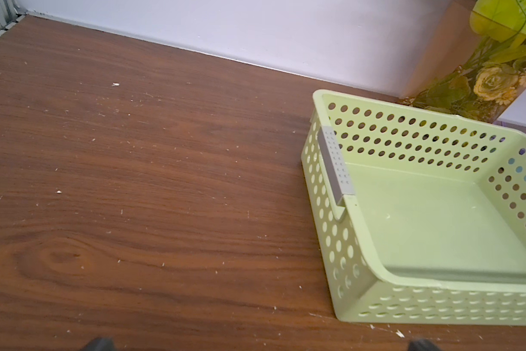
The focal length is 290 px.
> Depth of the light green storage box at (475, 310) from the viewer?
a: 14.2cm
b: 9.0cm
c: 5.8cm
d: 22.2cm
d: 22.2cm
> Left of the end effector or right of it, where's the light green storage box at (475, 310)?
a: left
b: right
b: right
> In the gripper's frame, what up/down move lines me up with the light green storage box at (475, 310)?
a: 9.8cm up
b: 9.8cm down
b: 9.8cm down
